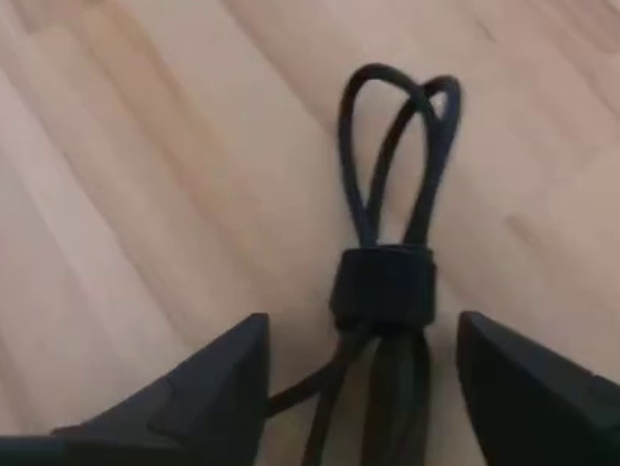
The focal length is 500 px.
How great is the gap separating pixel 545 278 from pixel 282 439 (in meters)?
0.073

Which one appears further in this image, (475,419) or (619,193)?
(619,193)

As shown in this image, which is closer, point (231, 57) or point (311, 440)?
point (311, 440)

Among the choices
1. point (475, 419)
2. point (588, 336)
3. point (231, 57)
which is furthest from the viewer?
point (231, 57)

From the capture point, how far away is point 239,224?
12.2 centimetres

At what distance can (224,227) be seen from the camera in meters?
0.121

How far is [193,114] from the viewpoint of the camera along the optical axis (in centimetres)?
13.0

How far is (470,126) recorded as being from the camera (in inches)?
5.17

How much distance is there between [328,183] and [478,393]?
0.060 m

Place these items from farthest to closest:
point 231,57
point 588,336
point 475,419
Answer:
point 231,57 > point 588,336 > point 475,419

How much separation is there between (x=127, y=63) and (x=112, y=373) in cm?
8.0

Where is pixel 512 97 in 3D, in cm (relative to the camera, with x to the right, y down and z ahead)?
(5.5, -3.7, 13.4)

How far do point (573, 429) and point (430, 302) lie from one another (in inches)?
1.51

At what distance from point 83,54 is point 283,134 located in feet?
0.192

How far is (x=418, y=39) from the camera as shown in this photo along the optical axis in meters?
0.139

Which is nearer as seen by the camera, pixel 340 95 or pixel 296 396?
pixel 296 396

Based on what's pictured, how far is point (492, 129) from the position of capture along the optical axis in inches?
5.16

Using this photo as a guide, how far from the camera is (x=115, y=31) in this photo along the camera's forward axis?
0.137 m

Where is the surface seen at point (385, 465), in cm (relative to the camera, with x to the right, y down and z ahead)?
(1.5, 4.6, 9.6)

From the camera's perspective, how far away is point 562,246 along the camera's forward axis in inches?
4.80

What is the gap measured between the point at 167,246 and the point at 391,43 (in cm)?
8.1

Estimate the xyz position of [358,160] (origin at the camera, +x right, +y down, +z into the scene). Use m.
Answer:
(0.013, -0.018, 0.128)

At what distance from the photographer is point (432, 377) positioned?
111 millimetres
